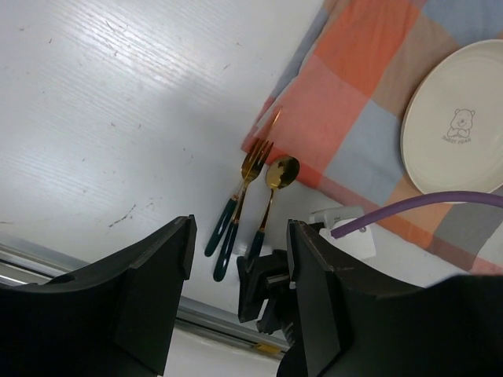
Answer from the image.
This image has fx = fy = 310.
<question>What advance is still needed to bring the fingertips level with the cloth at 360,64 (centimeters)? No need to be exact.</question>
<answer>I'd say 25 centimeters.</answer>
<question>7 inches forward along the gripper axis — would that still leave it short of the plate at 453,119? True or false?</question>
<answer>true</answer>
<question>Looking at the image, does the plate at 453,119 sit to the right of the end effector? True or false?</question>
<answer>true</answer>
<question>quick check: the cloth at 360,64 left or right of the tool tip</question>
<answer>Right!</answer>
